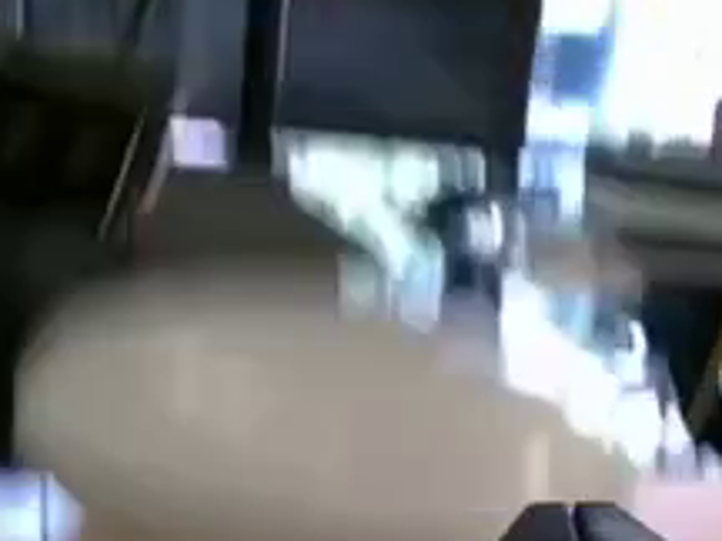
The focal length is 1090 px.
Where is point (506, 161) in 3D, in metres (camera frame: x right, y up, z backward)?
(0.448, 0.324, -3.295)

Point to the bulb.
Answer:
(289, 429)

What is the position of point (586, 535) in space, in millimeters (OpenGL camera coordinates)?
(20, -23, -93)

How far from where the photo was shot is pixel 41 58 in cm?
28.8

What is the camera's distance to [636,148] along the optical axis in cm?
227.8

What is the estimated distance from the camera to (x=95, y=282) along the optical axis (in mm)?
275

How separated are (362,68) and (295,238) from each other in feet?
7.312

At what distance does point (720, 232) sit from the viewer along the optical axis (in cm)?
225.7

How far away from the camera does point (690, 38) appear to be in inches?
135.02

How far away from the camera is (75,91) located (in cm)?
29.1

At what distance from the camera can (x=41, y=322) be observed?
25.2 centimetres

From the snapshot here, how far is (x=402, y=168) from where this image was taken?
10.609 feet
